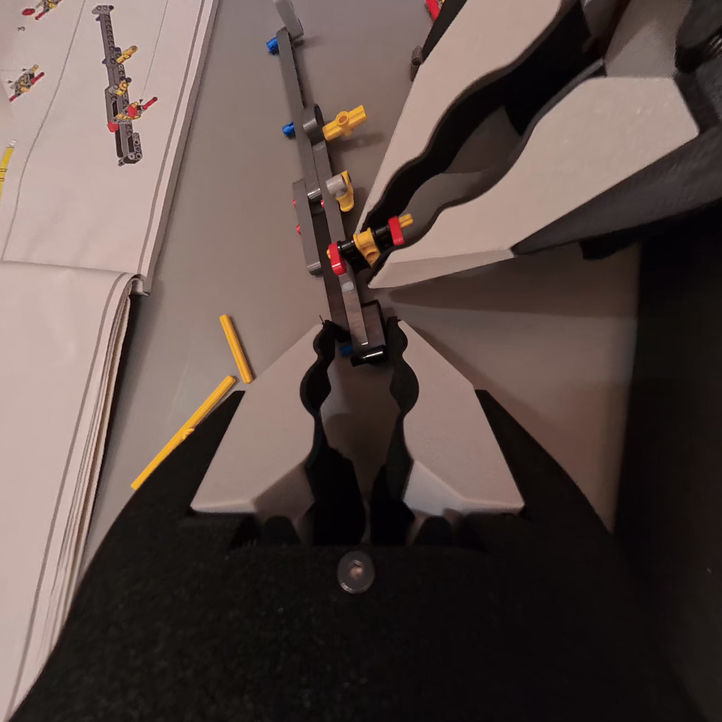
### How far does the long grey beam assembly located at (293, 74) lie from the point of view of this shot in millimeters?
175 mm

### How far does the open instruction booklet located at (78, 195) lie from the point of view of this shot in millimeters?
182 mm

### How far does pixel (439, 516) lie from the point of view of this shot in millimeters?
66 mm

### How far does pixel (270, 163) lie from the point of view of this shot in millimeters?
177 mm

### How far does pixel (254, 155) lie from the point of view of this shot in millimeters?
179 mm

### How far does pixel (230, 102) lie from the point of view of this shot in millimeters?
188 mm

### How far does pixel (625, 605) lie from the point of view of this shot in millimeters?
49 mm

